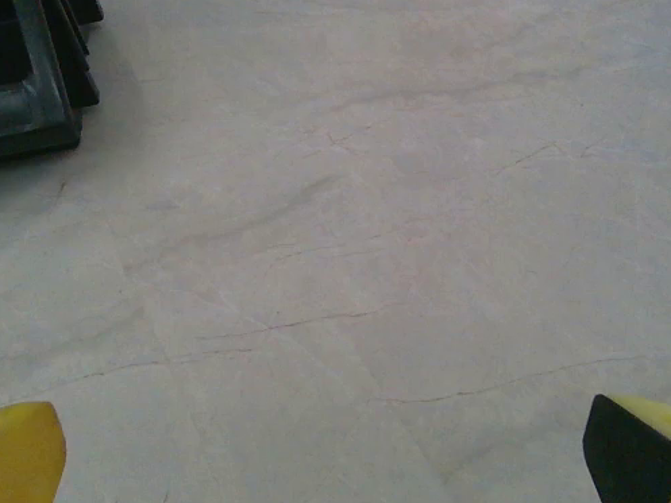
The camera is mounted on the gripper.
Please give distance of the surface at (x=201, y=7) from the surface at (x=648, y=298). I need it in inches.
=> 11.8 inches.
How far from the camera would you say the surface at (x=127, y=66) is in inches?
=> 11.7 inches.
does the surface at (x=197, y=215) sit further than 4 inches away from the lens
=> Yep.
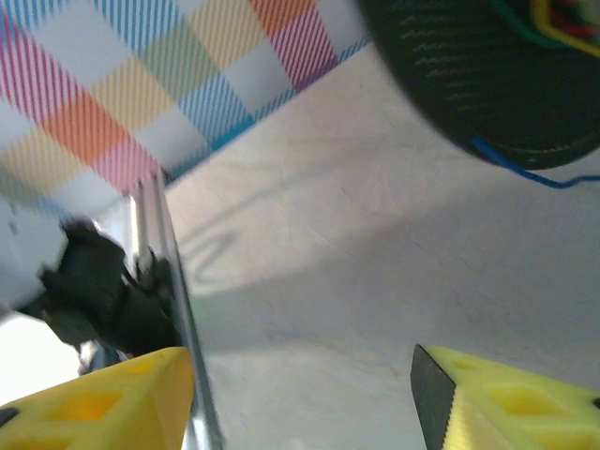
Please give distance of the surface at (x=167, y=35) from the surface at (x=212, y=37). I need it in inches.
=> 2.5 inches.
How far from the camera would you say the surface at (x=586, y=324) is in inches?
=> 9.4 inches.
does the surface at (x=212, y=37) sit further than 49 inches away from the lens
=> Nope.
